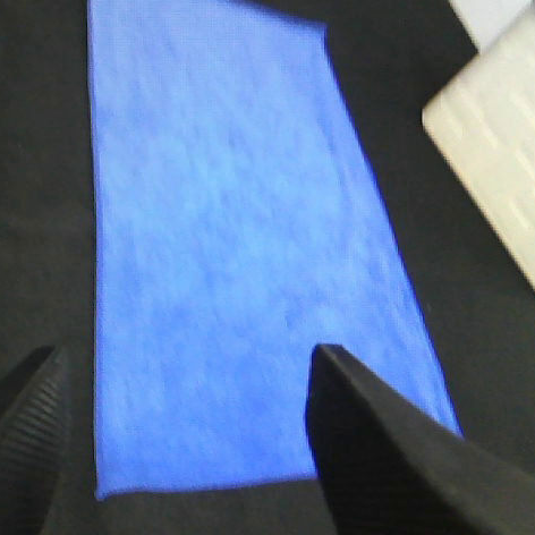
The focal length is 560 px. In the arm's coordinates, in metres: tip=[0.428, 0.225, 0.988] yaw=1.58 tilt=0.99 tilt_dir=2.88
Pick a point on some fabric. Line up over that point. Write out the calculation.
Fabric: pixel (248, 252)
Spot straight below the gripper: (1, 519)
Offset right in the picture: about 0.175 m
Offset up in the picture: about 0.220 m
Picture right, in the arm's axes = (cos(yaw), sin(yaw)) = (cos(1.58), sin(1.58)) = (-0.009, 1.000)
Picture up, in the arm's axes = (-sin(yaw), cos(yaw)) = (-1.000, -0.009)
Move = offset right * picture right + offset up * picture up = 0.175 * (-0.009, 1.000) + 0.220 * (-1.000, -0.009) = (-0.222, 0.173) m
New position = tip + move = (0.428, 0.225) + (-0.222, 0.173) = (0.206, 0.398) m
Distance to move = sqrt((-0.222)^2 + 0.173^2) = 0.281 m
Lined up before moving (within 0.02 m)? 0.281 >= 0.02, so no
